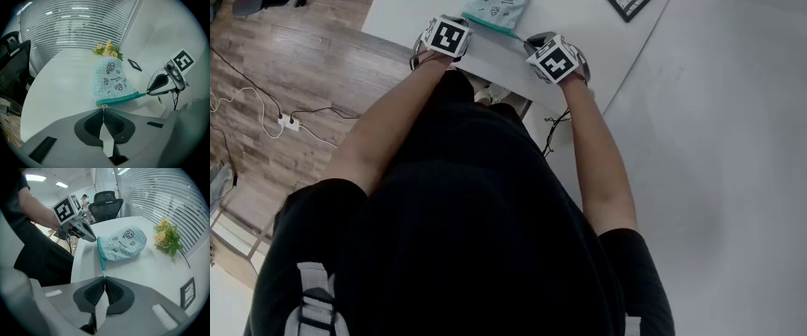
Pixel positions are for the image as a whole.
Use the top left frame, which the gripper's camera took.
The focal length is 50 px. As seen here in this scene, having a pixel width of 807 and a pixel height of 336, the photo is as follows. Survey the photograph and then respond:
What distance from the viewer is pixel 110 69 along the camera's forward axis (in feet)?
0.59

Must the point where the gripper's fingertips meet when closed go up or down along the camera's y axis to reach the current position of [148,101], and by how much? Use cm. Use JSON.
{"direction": "down", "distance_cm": 3.6}

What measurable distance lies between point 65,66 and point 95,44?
1.147 feet

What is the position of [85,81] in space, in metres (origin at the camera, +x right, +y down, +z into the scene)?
(-0.072, -0.011, 0.172)

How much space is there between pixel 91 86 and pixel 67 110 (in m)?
0.10

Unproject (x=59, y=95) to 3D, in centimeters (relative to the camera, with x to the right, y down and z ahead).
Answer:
(-13.6, 3.4, 11.5)

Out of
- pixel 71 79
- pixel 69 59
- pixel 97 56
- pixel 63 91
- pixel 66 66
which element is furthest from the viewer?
pixel 97 56

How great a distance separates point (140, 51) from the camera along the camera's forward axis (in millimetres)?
451

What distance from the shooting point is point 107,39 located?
363 mm

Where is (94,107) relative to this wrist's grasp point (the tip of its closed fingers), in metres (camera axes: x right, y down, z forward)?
(-0.036, 0.012, 0.017)

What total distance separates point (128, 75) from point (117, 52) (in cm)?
17.6

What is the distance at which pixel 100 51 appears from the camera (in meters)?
0.33

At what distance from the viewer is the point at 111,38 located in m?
0.36

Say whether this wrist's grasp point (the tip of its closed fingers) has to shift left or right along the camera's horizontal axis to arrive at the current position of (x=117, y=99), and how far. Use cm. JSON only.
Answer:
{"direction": "right", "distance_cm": 2.7}

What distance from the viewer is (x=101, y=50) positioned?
12.43 inches

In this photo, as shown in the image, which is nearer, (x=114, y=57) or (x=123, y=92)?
(x=123, y=92)

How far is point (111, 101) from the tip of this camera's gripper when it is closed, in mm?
27

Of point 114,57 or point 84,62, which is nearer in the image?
point 114,57

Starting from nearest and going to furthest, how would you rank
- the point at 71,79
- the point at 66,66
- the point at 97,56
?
the point at 71,79, the point at 66,66, the point at 97,56

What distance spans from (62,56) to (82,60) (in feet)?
0.50

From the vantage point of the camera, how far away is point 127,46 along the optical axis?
0.41 metres

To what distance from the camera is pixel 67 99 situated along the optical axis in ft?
0.39

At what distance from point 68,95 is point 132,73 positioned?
14.13 inches

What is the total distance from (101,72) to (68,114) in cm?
15.8

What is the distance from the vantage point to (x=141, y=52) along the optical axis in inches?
17.89

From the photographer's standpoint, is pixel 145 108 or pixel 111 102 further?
pixel 145 108

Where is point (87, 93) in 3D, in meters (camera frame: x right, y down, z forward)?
(-0.053, 0.029, 0.148)
